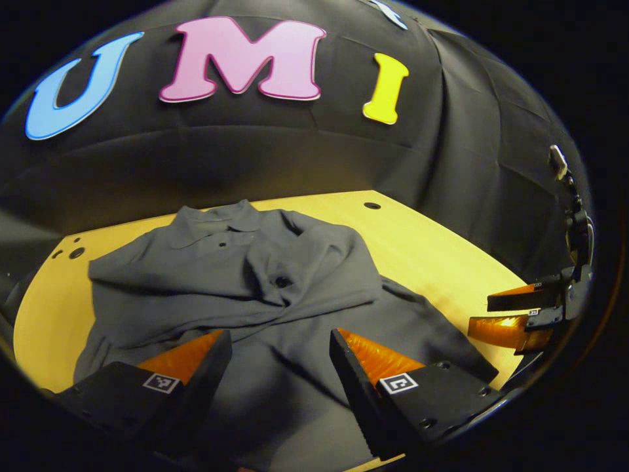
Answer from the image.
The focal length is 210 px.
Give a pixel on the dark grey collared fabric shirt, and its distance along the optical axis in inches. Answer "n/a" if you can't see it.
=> x=249, y=288, 9 inches
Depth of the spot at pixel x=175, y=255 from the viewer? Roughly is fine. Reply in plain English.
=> Approximately 13 inches.
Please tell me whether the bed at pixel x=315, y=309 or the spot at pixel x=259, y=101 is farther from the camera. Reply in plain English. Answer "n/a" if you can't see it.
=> n/a
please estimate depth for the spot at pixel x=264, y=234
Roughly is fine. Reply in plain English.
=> Looks like 17 inches.
